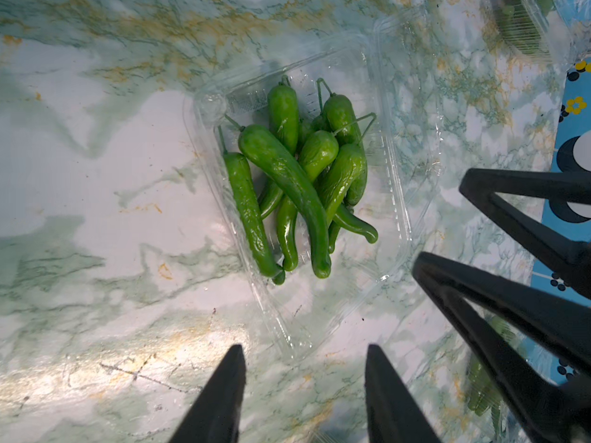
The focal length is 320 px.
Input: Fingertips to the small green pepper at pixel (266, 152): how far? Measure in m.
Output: 0.13 m
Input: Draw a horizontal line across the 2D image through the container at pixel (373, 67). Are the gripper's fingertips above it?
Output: no
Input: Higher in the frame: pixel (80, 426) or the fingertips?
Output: the fingertips
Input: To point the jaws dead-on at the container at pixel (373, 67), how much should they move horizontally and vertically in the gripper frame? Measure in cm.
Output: 7 cm to the right / 4 cm up
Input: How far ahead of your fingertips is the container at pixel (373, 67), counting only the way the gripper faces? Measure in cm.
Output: 25 cm
